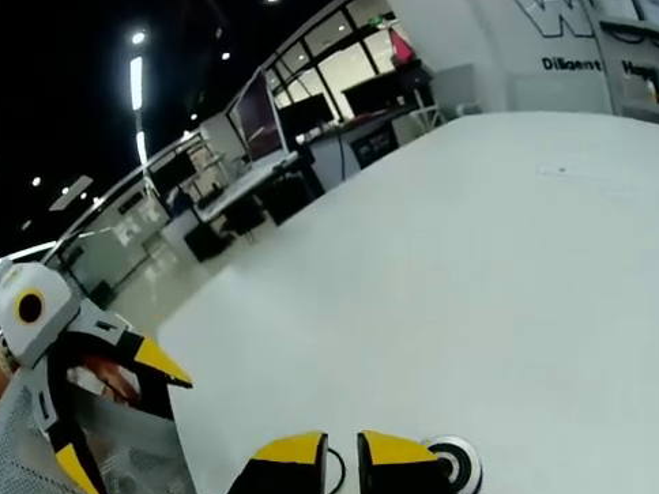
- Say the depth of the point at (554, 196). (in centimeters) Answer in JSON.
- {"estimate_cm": 27.9}
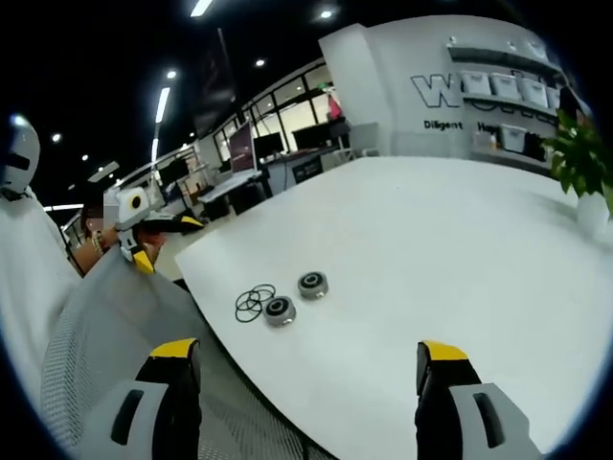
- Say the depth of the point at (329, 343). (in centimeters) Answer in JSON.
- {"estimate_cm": 20.4}
